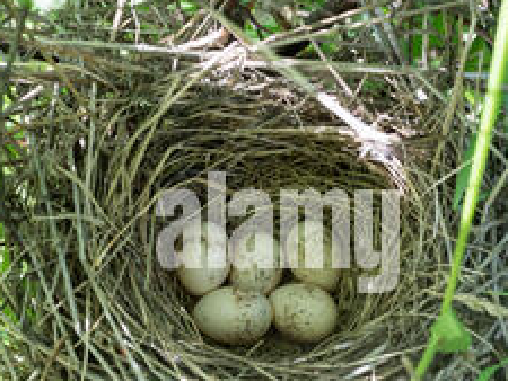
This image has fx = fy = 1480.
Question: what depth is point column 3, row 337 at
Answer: The z-distance from the camera to point column 3, row 337 is 36.2 centimetres.

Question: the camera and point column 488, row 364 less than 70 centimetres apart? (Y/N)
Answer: Y

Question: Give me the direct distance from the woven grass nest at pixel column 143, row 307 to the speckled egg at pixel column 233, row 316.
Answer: The vector from the woven grass nest at pixel column 143, row 307 to the speckled egg at pixel column 233, row 316 has a length of 4.8 centimetres.

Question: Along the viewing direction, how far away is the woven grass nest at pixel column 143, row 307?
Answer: The camera sees the woven grass nest at pixel column 143, row 307 at a depth of 38.8 centimetres.

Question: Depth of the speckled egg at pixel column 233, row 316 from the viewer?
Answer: From the viewpoint of this photo, the speckled egg at pixel column 233, row 316 is 42.9 centimetres away.

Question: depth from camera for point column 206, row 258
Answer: The depth of point column 206, row 258 is 43.6 centimetres.

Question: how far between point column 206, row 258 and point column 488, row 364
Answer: The 3D distance between point column 206, row 258 and point column 488, row 364 comes to 10.6 centimetres.

